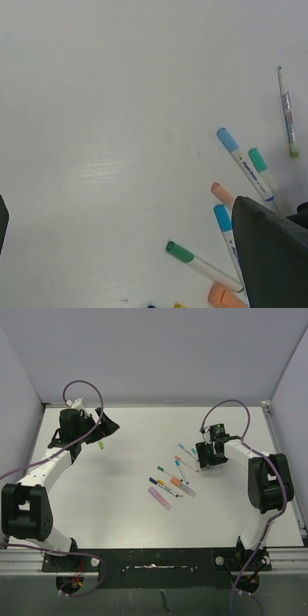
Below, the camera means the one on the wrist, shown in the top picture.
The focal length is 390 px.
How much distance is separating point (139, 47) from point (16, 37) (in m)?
0.13

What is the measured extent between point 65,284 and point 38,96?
6.34 inches

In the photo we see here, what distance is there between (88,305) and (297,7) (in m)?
0.55

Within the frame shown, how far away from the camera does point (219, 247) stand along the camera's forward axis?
1.477 ft

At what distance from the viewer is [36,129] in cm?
32.4

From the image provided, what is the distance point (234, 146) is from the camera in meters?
0.48

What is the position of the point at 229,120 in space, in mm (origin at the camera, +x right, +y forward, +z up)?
(92, 488, 41)

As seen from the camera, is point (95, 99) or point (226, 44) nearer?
point (95, 99)

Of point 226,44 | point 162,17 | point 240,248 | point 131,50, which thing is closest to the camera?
point 240,248

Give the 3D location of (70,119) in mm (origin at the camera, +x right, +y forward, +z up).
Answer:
(-75, 346, 31)

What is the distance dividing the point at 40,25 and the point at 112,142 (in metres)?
0.12

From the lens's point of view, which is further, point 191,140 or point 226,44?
point 226,44

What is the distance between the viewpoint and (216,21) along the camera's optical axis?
49.6 cm

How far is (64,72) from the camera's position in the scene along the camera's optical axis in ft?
1.14

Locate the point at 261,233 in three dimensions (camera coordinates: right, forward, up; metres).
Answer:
(0.032, 0.120, -0.024)

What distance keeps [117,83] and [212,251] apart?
213 mm

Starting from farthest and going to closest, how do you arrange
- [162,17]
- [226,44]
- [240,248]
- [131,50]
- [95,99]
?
1. [226,44]
2. [162,17]
3. [131,50]
4. [95,99]
5. [240,248]

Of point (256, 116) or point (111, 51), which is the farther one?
point (256, 116)

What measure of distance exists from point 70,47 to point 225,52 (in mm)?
223

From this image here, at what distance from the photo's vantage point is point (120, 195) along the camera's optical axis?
37.1 cm

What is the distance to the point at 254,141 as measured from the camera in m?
0.52

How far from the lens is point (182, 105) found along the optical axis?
0.44 metres

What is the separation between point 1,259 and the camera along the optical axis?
292 mm
